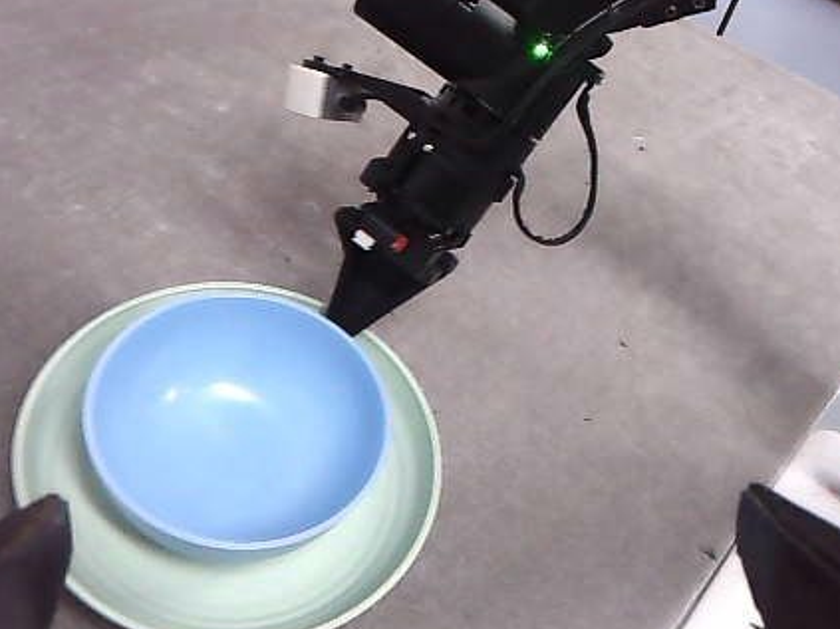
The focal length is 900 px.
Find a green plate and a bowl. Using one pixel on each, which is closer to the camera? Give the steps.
Green plate: pixel (179, 600), depth ≈ 41.7 cm
Bowl: pixel (237, 421), depth ≈ 48.6 cm
Comparison: 41.7 < 48.6
Closer to the camera: green plate
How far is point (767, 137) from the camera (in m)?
0.87
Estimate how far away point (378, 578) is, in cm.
44.2
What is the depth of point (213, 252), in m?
0.61
